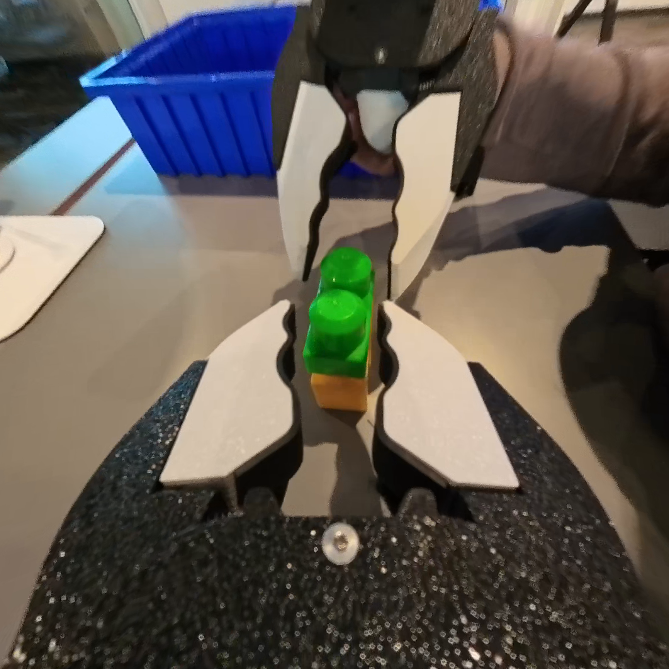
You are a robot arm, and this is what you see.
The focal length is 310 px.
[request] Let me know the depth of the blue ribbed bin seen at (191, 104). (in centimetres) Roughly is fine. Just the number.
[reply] 31
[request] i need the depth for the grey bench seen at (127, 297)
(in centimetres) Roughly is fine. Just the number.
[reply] 28
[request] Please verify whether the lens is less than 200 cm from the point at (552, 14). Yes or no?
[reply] no
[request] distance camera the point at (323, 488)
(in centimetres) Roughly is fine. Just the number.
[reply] 18
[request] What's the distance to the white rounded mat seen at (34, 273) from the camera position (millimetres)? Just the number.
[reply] 305
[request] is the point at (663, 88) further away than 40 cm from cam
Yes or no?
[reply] no
